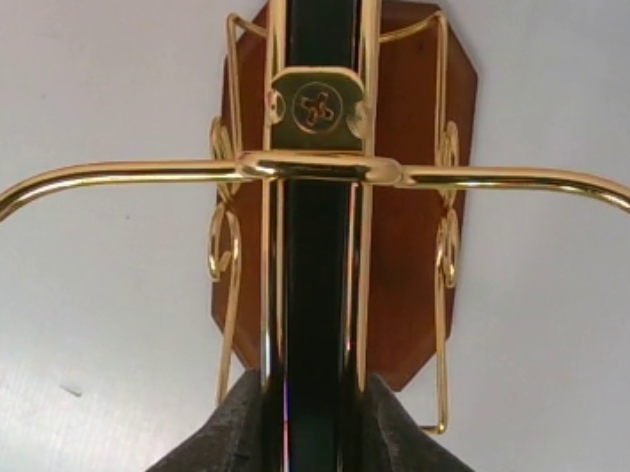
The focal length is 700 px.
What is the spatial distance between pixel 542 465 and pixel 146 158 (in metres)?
0.299

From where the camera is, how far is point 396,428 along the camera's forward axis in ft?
0.349

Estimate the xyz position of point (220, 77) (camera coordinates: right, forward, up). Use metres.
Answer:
(-0.054, 0.405, 0.090)

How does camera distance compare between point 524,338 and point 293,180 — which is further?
point 524,338

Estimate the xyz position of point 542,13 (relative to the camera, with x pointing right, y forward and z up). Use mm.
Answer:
(125, 393, 122)

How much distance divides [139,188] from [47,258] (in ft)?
0.234

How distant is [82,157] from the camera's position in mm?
413

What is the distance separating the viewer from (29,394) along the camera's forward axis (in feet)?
1.393

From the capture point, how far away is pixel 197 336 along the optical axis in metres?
0.416

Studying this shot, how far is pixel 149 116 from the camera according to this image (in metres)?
0.409

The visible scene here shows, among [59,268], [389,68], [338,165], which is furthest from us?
[59,268]

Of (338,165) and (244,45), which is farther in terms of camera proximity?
(244,45)

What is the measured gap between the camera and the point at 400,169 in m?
0.117

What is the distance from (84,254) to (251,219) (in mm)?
107

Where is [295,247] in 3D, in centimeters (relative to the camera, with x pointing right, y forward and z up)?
(-0.3, 11.9, -0.2)

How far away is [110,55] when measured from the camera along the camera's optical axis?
40.9cm

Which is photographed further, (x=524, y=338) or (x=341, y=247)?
(x=524, y=338)

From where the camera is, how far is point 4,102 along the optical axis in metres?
0.414

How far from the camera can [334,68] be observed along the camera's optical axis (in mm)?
113

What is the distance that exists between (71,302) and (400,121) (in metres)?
0.222

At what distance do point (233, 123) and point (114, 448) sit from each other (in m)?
0.213

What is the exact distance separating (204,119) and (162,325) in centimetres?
12.4

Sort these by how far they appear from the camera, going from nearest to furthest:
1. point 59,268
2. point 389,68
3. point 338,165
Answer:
point 338,165 → point 389,68 → point 59,268
